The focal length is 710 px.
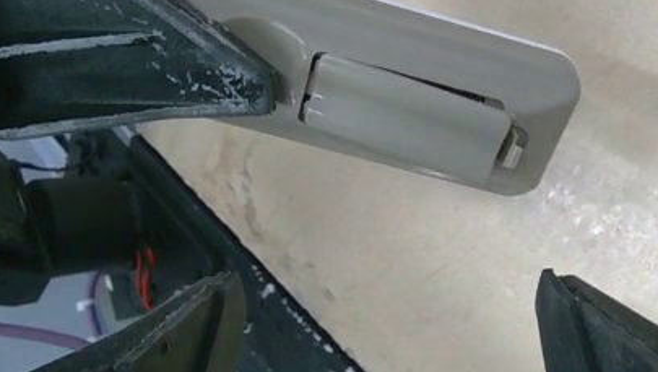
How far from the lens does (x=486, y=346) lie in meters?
0.291

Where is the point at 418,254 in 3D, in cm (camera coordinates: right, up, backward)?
(4.0, -3.0, -31.4)

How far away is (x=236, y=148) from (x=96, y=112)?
0.218 metres

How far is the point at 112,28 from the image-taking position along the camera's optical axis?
7.22 inches

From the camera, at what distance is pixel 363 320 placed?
0.346 metres

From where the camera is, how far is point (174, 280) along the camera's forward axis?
45.4 centimetres

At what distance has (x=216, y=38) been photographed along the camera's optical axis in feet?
0.604

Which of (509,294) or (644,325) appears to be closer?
(644,325)

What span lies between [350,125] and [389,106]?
13mm

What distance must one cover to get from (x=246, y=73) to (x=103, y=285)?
391 mm

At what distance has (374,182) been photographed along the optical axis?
1.082ft

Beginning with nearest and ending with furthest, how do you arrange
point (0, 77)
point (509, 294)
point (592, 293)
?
point (592, 293)
point (0, 77)
point (509, 294)

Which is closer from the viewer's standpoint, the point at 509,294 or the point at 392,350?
the point at 509,294

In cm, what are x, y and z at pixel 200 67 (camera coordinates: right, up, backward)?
(-3.3, 3.1, -18.8)

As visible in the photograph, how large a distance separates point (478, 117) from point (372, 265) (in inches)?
6.08

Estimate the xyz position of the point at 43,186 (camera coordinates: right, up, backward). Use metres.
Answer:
(-0.171, 0.001, -0.444)

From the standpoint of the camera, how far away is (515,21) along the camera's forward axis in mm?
265

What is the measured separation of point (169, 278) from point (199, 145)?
0.086m

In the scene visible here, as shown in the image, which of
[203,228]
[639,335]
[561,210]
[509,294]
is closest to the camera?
[639,335]

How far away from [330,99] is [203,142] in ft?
0.819

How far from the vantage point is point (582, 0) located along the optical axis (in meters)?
0.243

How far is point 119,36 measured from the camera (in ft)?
0.600

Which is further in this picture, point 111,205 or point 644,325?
point 111,205
